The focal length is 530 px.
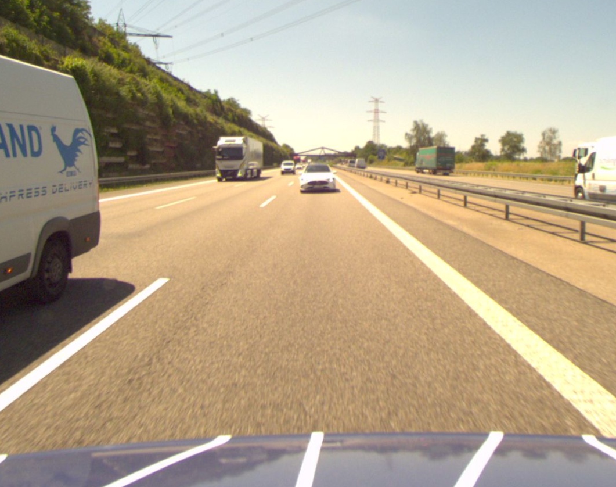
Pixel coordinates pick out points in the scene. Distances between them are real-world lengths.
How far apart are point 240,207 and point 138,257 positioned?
10131 millimetres

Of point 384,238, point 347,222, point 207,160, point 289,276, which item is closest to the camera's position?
point 289,276

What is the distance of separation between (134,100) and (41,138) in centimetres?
4629

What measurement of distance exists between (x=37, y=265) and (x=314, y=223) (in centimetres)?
905

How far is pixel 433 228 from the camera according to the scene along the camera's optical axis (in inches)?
493

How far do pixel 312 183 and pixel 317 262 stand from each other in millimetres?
17754

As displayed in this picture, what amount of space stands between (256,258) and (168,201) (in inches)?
594

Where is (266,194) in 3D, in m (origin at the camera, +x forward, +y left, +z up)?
(26.61, 2.10, 2.52)

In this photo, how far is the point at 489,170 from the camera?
69.5 metres

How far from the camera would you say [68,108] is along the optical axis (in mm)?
6603

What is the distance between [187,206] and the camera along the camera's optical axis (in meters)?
20.8

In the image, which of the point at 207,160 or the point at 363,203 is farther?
the point at 207,160

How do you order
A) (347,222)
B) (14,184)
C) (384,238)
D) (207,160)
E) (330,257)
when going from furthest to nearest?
(207,160)
(347,222)
(384,238)
(330,257)
(14,184)

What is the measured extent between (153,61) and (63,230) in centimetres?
7645

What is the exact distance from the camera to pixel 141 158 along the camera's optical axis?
48.2 m

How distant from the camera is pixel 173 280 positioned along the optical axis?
308 inches

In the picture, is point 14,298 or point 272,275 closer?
point 14,298

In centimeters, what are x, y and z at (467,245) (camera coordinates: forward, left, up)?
(1004, -303, -1)

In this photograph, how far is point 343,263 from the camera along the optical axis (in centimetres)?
863

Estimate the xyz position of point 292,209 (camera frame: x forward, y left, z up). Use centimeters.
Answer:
(1833, 53, 122)

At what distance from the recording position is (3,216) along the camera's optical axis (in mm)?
5120

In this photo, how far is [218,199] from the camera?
79.2ft

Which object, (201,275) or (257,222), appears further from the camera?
(257,222)
